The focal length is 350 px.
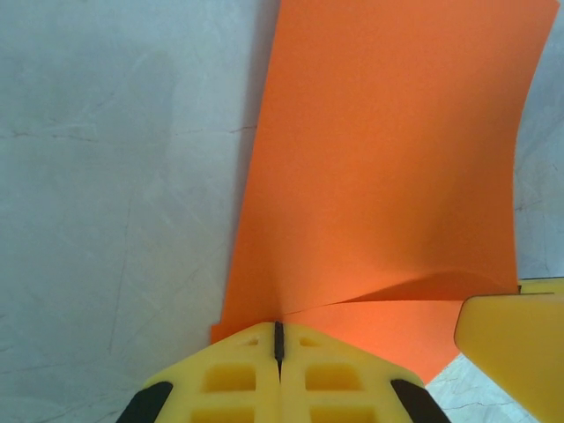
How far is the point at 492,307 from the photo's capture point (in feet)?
0.30

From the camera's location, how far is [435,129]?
0.10 metres

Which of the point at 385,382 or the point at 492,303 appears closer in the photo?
the point at 385,382

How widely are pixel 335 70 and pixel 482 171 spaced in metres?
0.07

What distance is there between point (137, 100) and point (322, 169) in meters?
0.04

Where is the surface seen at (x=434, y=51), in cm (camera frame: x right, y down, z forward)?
(4.3, -4.4, 9.4)

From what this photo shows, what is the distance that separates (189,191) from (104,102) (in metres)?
0.02

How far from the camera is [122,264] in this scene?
2.81 inches

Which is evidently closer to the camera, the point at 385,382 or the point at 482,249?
the point at 385,382

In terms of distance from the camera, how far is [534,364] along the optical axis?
0.08 m

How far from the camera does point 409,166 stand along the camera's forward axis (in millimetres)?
101

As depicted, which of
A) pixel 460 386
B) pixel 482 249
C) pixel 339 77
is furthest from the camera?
pixel 460 386

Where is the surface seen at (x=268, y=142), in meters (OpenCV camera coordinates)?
(-0.002, -0.016, 0.079)

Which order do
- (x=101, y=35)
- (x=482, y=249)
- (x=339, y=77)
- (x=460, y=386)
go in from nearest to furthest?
(x=101, y=35) → (x=339, y=77) → (x=482, y=249) → (x=460, y=386)

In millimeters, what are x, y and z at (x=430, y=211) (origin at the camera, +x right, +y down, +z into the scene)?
(49, -1, 109)

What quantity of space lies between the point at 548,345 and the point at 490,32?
0.285ft

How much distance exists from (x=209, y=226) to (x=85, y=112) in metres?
0.03

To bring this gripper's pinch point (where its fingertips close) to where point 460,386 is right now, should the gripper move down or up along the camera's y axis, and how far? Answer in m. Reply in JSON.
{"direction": "down", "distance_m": 0.040}

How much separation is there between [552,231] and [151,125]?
0.17 meters

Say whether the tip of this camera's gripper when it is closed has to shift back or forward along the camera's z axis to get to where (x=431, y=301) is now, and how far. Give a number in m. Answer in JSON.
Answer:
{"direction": "forward", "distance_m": 0.027}

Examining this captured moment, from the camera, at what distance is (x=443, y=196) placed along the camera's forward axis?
111 millimetres

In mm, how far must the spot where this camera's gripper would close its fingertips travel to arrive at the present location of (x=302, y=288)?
16

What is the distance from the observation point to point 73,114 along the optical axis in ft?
0.20

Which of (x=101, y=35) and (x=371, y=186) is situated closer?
(x=101, y=35)

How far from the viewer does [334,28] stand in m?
0.08

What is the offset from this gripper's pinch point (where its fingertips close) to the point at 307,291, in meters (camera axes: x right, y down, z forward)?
(0.008, -0.014, 0.002)

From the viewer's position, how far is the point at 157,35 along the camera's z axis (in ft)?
0.21
